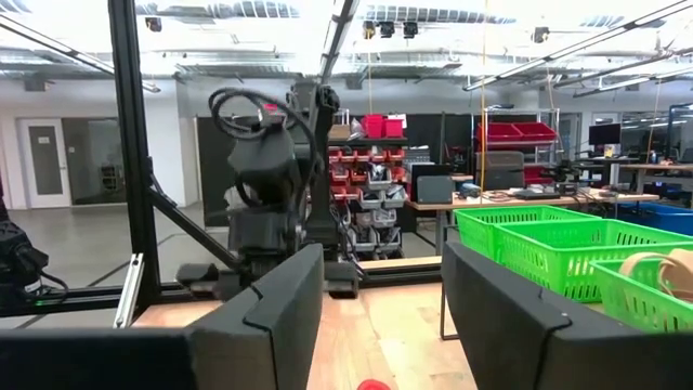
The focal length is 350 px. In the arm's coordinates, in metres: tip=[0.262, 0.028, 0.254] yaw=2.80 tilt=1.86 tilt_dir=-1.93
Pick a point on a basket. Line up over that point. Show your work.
Basket: at (549, 249)
Spot straight below the gripper: below the image
Offset right in the image ~ 0.168 m
Offset up in the image ~ 0.205 m
Image right, in the arm's axes = (cos(yaw), sin(yaw)) = (cos(2.80), sin(2.80)) = (-0.942, 0.335)
Image up, in the arm's axes = (-sin(yaw), cos(yaw)) = (-0.335, -0.942)
Move = offset right * image right + offset up * image up = 0.168 * (-0.942, 0.335) + 0.205 * (-0.335, -0.942) = (-0.227, -0.137) m
Target = tip + move = (0.262, 0.028) + (-0.227, -0.137) = (0.035, -0.109) m
Distance to move = sqrt((-0.227)**2 + (-0.137)**2) = 0.265 m
Lined up before the move (within 0.02 m)? 0.265 >= 0.02, so no
